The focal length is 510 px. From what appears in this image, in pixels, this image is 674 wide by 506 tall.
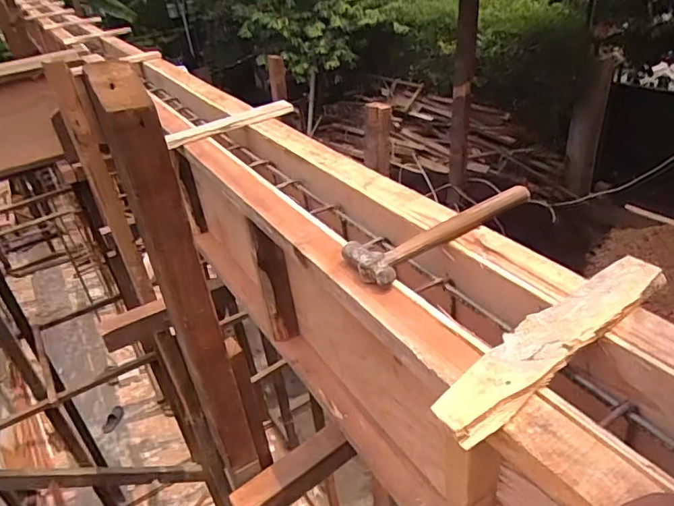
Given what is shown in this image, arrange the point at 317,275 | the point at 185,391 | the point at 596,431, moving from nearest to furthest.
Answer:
the point at 596,431 → the point at 317,275 → the point at 185,391

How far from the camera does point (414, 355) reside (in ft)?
1.877

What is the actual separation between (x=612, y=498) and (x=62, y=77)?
117.0 centimetres

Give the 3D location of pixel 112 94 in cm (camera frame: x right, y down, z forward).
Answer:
(-23.0, -16.3, 52.1)

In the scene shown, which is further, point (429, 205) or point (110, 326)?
point (110, 326)

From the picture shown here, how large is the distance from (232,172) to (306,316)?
32.6 centimetres

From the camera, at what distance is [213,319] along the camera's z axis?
71.2cm

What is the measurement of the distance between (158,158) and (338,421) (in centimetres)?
60.1

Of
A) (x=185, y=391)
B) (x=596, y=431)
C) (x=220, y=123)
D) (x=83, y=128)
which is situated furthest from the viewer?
(x=185, y=391)

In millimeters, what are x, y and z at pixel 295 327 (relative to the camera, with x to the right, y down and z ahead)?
(-93, 167, 1136)

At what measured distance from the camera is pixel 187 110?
5.077 feet

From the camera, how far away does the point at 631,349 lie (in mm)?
537

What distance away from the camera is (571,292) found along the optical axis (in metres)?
0.605

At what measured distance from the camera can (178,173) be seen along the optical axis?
137.9 centimetres

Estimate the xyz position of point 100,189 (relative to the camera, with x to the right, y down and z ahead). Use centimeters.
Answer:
(-54.6, -14.7, 117.0)

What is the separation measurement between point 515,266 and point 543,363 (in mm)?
182

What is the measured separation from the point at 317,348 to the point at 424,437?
0.312 metres

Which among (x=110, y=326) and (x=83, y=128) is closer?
(x=83, y=128)

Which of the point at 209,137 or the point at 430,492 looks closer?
the point at 430,492

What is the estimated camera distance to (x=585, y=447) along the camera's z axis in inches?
18.00

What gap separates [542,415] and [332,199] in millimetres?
553

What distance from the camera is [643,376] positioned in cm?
52.6

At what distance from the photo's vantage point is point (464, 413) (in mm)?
477
